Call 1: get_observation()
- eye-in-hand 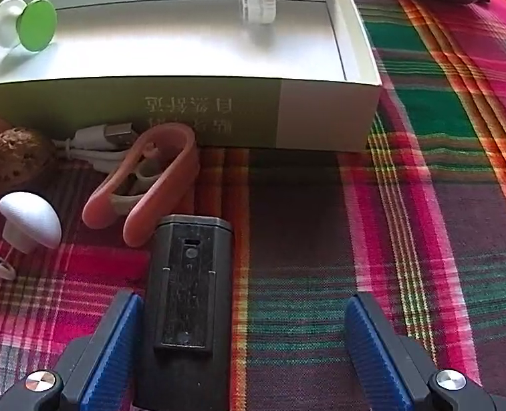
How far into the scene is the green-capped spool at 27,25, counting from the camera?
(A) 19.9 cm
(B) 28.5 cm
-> A
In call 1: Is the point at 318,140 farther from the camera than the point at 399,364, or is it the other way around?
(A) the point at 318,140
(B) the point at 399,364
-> A
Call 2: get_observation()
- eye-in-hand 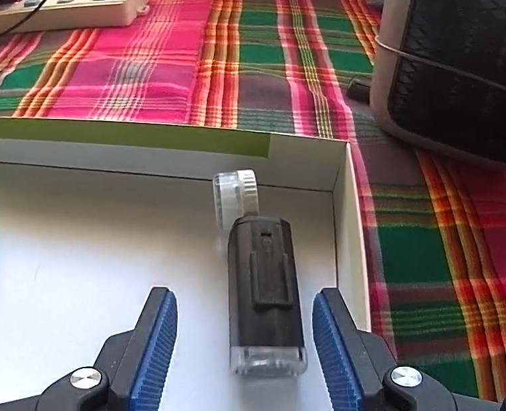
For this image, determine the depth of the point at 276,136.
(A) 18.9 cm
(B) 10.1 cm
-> A
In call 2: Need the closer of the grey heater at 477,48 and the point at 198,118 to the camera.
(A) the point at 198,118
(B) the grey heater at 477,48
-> B
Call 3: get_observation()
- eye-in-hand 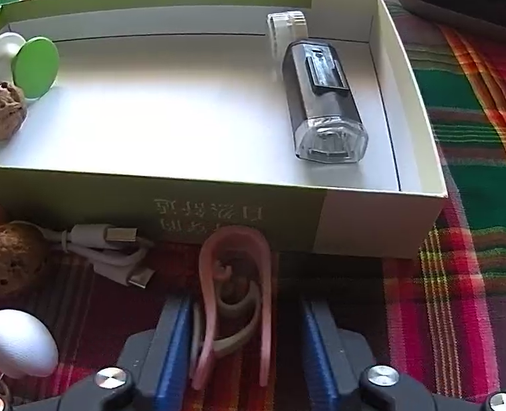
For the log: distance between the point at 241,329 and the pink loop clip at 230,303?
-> 0.9 cm
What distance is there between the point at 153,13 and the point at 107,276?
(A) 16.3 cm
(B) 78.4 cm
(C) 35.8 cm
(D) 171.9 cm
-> A
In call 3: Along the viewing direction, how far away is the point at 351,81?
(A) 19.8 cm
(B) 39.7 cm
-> A
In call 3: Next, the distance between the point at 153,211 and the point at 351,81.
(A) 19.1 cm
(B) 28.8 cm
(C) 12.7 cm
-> C
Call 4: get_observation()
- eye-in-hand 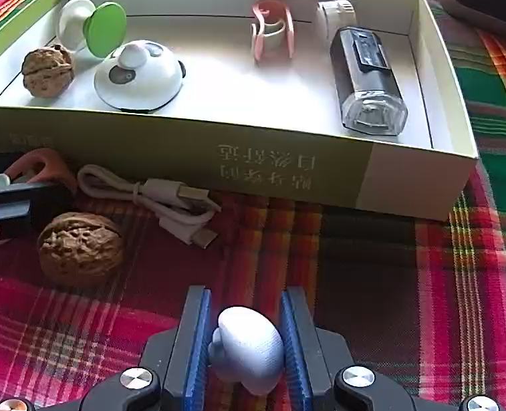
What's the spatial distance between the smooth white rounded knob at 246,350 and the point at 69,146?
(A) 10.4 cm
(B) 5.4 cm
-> A
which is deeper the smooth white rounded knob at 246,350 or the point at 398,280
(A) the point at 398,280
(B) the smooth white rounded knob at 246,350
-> A
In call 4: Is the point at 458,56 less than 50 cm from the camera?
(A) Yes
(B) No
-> A
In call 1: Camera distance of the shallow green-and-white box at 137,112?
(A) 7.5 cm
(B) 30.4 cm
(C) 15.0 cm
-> C
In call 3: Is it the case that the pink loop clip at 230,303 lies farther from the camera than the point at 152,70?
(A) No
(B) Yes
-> A
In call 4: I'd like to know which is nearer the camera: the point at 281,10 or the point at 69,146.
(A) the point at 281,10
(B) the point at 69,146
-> B
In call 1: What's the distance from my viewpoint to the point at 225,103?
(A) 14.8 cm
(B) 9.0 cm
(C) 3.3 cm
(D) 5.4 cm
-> A
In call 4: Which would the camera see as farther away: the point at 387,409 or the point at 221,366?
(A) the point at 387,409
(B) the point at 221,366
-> B
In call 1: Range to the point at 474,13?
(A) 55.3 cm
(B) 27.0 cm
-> B
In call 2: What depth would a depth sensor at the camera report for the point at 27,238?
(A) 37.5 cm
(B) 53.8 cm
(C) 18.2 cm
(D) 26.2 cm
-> C
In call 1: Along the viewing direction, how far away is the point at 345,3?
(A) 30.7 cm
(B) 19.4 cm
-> B
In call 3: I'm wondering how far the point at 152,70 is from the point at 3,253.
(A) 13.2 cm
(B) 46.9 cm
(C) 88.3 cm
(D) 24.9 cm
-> A
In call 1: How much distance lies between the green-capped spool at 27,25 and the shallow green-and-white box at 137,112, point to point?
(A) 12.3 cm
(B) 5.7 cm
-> A
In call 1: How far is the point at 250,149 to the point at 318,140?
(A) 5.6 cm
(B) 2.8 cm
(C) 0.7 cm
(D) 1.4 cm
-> B
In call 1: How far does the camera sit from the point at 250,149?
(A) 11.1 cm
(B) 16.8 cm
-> B
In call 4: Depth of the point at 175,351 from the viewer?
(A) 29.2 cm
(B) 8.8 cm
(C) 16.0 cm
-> B
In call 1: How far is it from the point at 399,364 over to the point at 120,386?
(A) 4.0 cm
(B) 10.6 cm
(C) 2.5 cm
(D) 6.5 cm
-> D
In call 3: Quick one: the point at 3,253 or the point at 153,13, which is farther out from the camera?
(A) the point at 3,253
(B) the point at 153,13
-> B
